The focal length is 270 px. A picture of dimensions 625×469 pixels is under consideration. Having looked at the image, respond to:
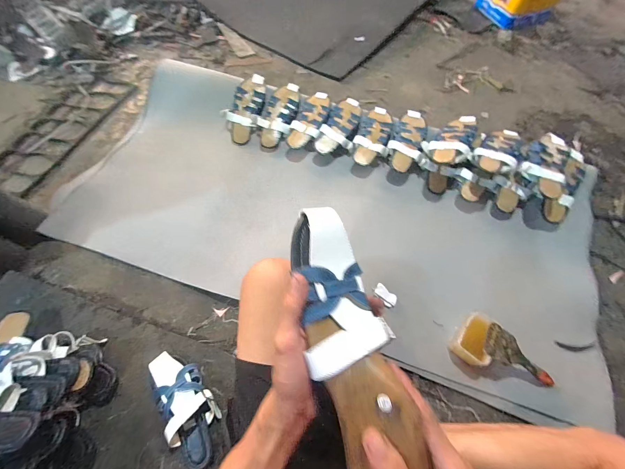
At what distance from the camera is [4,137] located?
0.933 m

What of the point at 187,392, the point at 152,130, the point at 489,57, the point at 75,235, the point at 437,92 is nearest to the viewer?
the point at 187,392

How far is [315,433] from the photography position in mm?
370

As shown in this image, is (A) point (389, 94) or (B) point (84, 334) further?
(A) point (389, 94)

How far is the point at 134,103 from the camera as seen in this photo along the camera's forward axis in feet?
3.231

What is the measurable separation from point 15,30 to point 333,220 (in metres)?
1.745

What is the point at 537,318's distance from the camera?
0.627 metres

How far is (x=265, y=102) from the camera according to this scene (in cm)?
88.7

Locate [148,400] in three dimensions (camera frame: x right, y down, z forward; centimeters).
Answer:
(-34.7, 35.1, 57.1)

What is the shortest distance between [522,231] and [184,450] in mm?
936

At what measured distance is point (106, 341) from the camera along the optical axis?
2.009 feet

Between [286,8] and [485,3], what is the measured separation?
892mm

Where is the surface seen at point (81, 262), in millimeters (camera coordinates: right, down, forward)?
(-607, 74, 709)

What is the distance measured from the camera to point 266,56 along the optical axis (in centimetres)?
109.7

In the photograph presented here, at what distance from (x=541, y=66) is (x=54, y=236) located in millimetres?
1805

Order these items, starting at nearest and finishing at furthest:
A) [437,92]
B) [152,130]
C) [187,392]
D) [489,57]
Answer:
[187,392]
[152,130]
[437,92]
[489,57]

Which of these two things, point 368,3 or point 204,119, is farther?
point 368,3

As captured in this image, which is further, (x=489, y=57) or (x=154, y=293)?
(x=489, y=57)

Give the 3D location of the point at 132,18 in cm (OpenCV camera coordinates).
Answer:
(-78.3, -94.0, 117.5)

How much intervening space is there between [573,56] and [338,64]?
1124mm

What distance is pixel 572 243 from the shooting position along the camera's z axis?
0.702 m

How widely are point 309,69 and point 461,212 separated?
788 mm

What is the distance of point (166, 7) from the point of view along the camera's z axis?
1.161 metres
